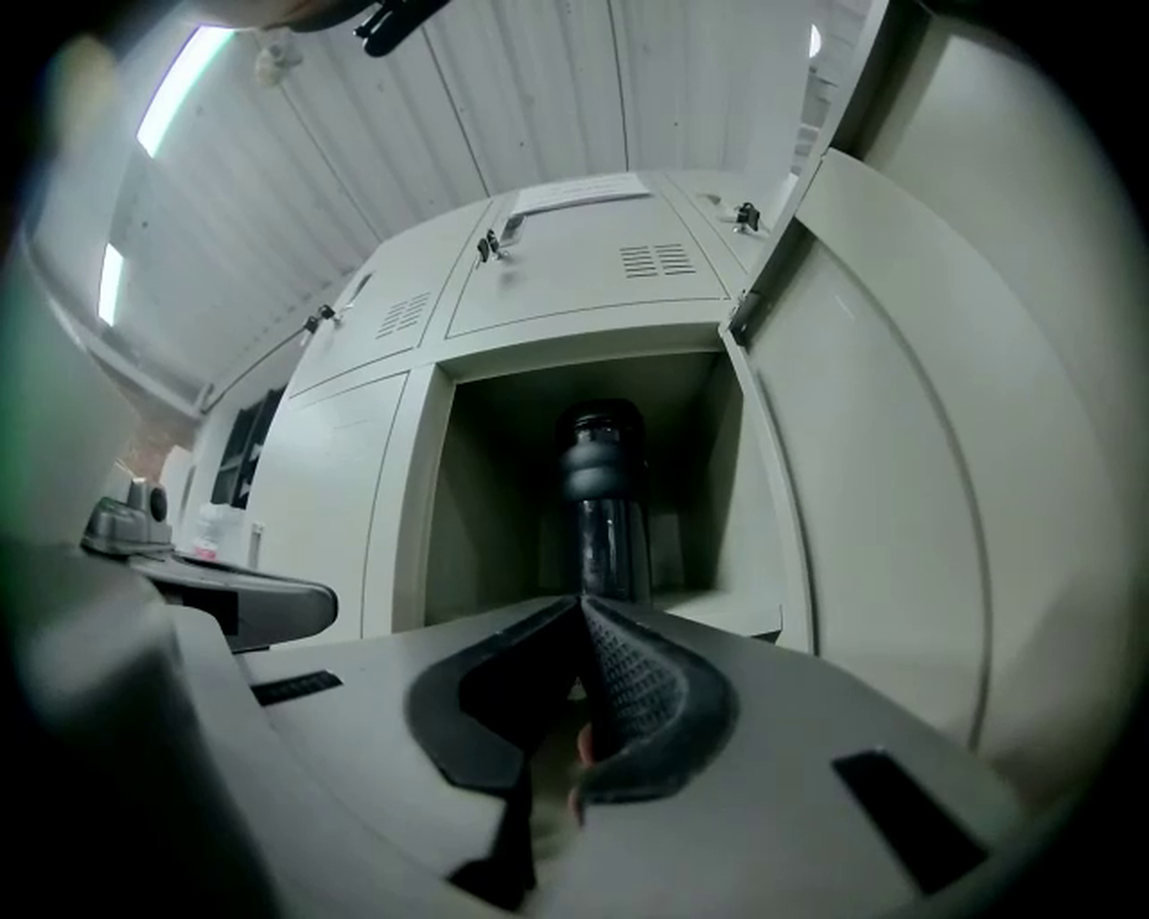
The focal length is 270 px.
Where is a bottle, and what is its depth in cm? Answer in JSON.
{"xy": [609, 503], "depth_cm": 22.5}
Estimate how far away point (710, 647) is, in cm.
6.3
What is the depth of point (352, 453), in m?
0.202
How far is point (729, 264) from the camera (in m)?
0.219
